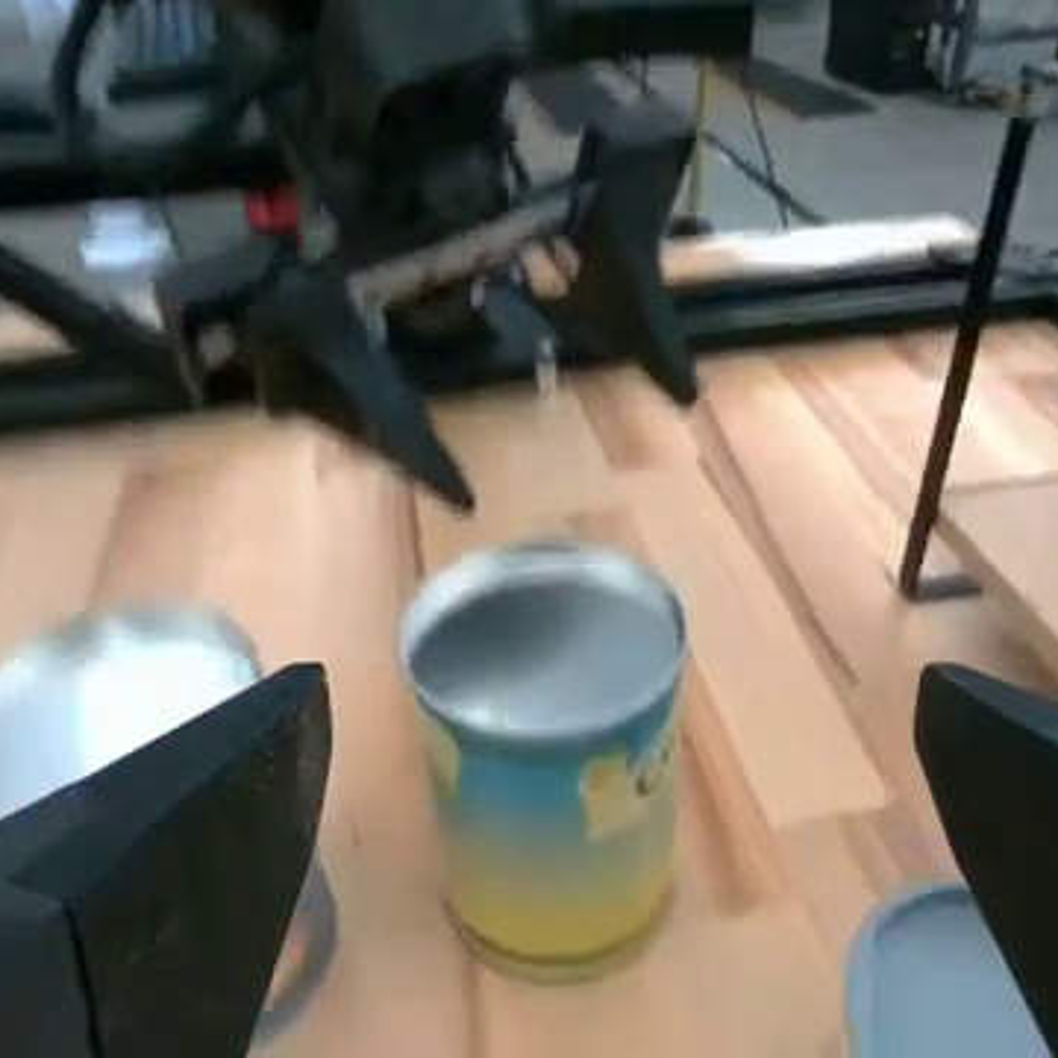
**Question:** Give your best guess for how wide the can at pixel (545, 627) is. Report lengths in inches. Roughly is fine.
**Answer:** 2 in

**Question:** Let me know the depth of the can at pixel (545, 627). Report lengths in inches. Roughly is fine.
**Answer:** 9 in

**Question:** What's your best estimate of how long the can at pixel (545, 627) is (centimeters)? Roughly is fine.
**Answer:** 11 cm

